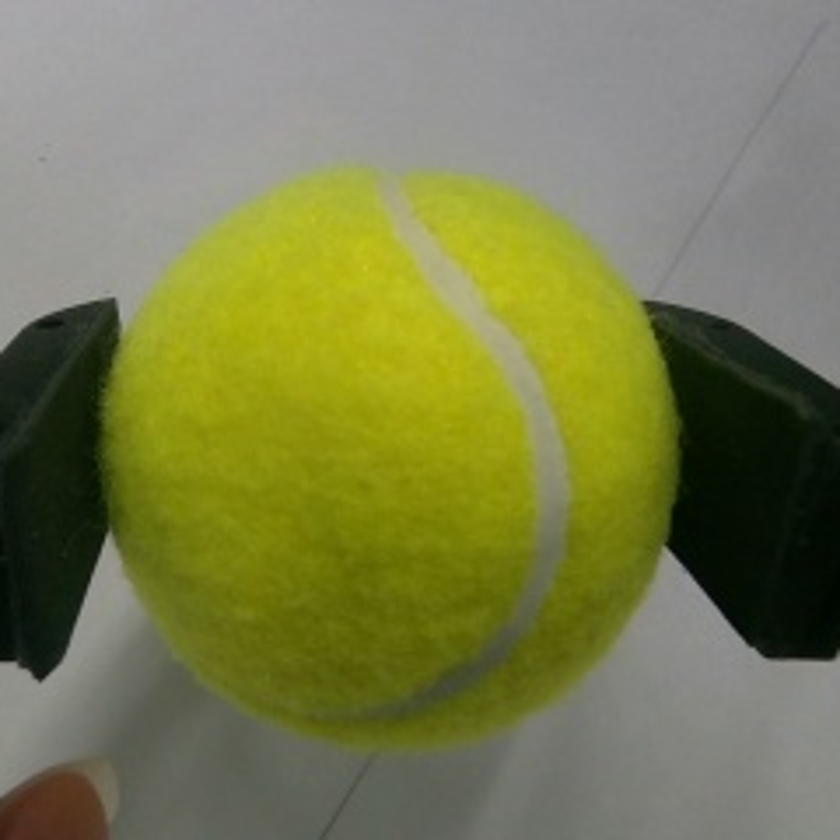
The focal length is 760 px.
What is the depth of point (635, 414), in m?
0.080
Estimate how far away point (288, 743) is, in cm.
13.6
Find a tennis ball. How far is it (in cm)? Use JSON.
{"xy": [390, 411], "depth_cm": 7.3}
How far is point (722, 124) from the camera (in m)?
0.231
